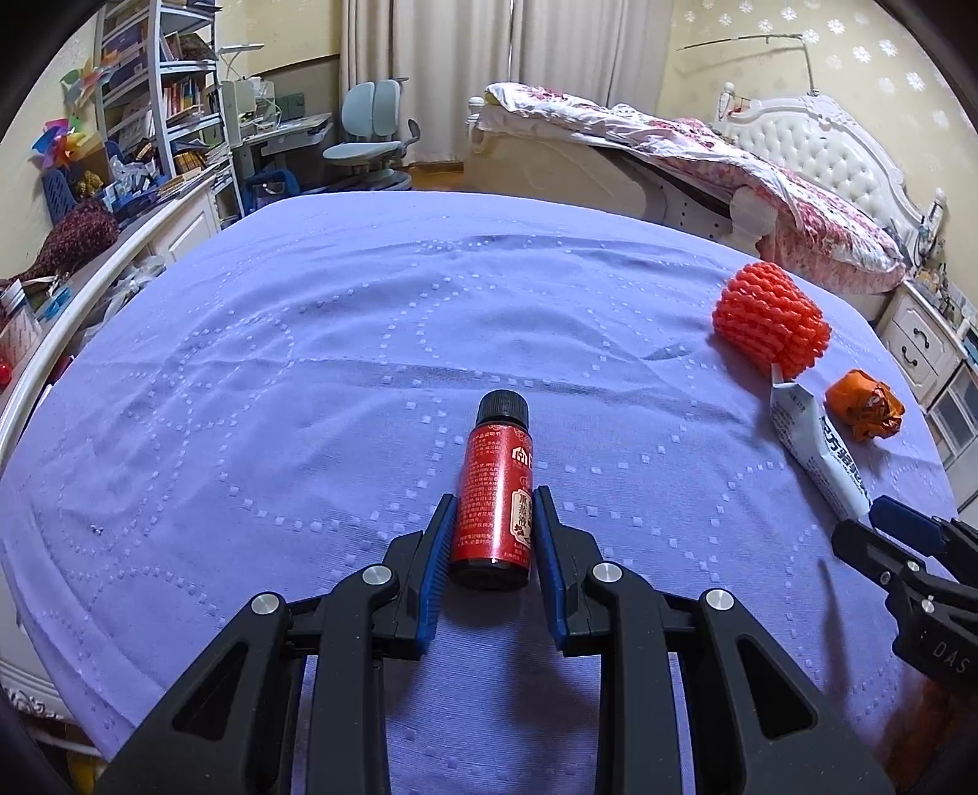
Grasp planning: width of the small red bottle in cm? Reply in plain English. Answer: roughly 2.3 centimetres
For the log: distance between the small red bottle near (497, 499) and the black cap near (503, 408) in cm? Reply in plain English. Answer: My estimate is 3.8 centimetres.
